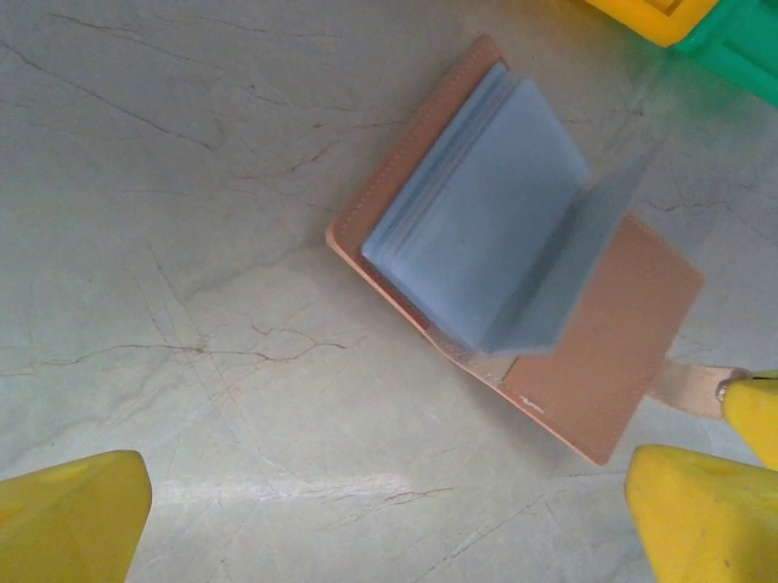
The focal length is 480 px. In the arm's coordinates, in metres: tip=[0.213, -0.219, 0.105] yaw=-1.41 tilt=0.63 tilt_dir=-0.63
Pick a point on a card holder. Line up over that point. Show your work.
Card holder: pixel (581, 389)
Spot straight below the gripper: (272, 386)
Offset right in the image ~ 0.124 m
Offset up in the image ~ -0.009 m
Image right, in the arm's axes = (cos(yaw), sin(yaw)) = (cos(-1.41), sin(-1.41)) = (0.160, -0.987)
Image up, in the arm's axes = (-sin(yaw), cos(yaw)) = (0.987, 0.160)
Move = offset right * image right + offset up * image up = 0.124 * (0.160, -0.987) + (-0.009) * (0.987, 0.160) = (0.011, -0.124) m
Target = tip + move = (0.213, -0.219) + (0.011, -0.124) = (0.224, -0.343) m
Length of the move = sqrt(0.011**2 + (-0.124)**2) = 0.124 m
Already lined up (within 0.02 m)? 0.124 >= 0.02, so no
